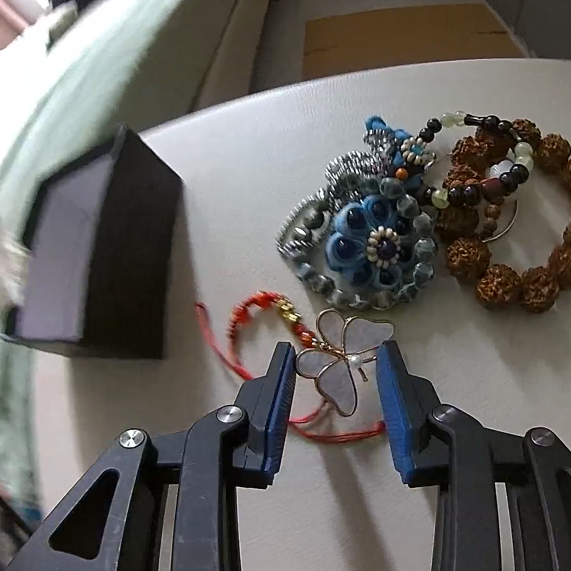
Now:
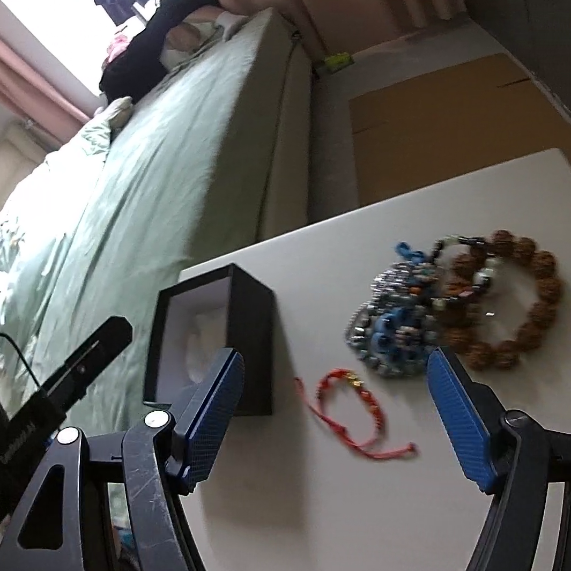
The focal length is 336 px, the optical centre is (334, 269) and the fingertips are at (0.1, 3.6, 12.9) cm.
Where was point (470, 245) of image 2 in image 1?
[481, 127]
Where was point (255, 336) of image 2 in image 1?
[146, 244]
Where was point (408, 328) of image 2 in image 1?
[386, 230]
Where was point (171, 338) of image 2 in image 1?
[47, 248]
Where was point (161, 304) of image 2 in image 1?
[39, 200]
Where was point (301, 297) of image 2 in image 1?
[219, 188]
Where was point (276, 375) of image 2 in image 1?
[171, 301]
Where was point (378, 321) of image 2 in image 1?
[338, 217]
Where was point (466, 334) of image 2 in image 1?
[480, 250]
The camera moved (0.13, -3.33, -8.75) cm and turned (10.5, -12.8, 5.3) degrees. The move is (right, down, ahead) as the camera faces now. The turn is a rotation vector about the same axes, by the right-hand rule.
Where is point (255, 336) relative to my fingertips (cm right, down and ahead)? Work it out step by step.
Same point in image 1: (146, 244)
Lens distortion: too large to triangulate
Depth ≈ 25.7 cm
Right of the camera ≈ -6.3 cm
Down from the camera ≈ 5.4 cm
From the fingertips = (right, down, depth) - fingertips = (-6.3, 5.4, 25.7) - (0.1, 3.6, 12.9) = (-6.4, 1.8, 12.8) cm
Would the fingertips close on that exact spot? no
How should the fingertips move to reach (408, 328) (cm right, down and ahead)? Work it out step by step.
Same point in image 1: (386, 230)
Lens distortion: small
Without the rotation = (386, 230) rotated by (-10.5, 12.8, -5.3) degrees = (465, 283)
Shift in x = 465 - 408 = 57 px
Pixels from centre = 465 - 334 = 131 px
Depth = (focal length · move right - pixels from centre · move ahead) / shift = (336 · 0.13 - 131 · (-8.75)) / 57 = (43.68 - (-1146.25)) / 57 = 1189.93 / 57 = 20.9 cm
Right of the camera ≈ 4.7 cm
Down from the camera ≈ 3.8 cm
From the fingertips = (right, down, depth) - fingertips = (4.7, 3.8, 20.9) - (0.1, 3.6, 12.9) = (4.6, 0.2, 8.0) cm
Would the fingertips close on that exact spot? no
